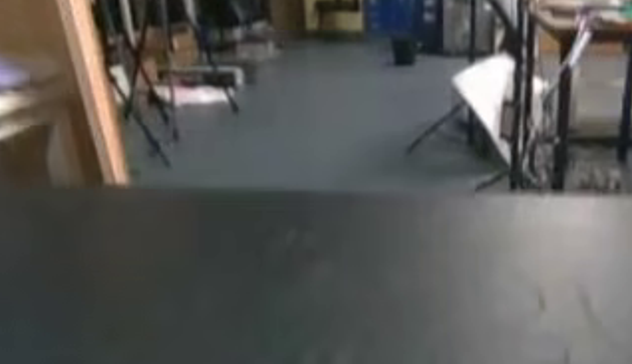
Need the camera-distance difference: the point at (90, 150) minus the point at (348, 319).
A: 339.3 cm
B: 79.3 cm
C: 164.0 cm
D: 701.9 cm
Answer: B
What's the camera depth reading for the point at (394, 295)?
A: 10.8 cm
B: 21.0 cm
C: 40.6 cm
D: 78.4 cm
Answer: C
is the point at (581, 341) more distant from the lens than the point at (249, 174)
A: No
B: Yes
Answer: A
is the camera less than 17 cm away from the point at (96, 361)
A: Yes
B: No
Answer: B
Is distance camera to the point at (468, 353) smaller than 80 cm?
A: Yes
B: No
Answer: A
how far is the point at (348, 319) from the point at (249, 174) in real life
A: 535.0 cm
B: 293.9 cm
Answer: B
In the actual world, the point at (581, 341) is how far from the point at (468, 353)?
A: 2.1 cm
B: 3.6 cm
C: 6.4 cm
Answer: C
